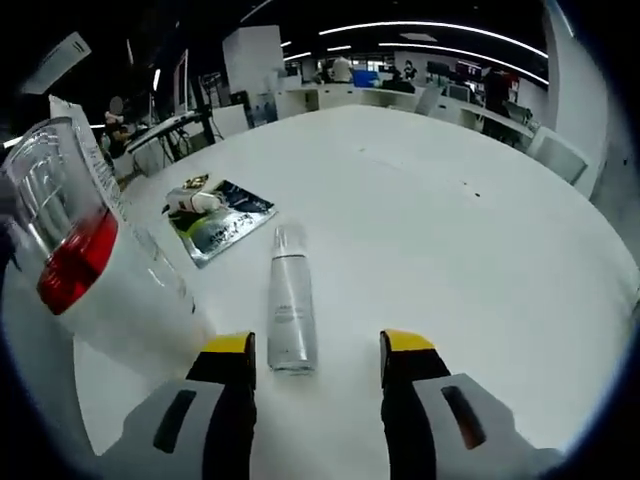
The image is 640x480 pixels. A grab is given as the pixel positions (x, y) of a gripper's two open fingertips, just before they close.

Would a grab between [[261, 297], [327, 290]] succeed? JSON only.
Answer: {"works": true}

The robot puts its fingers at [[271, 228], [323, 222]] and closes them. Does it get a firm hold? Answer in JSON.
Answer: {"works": false, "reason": "misses"}

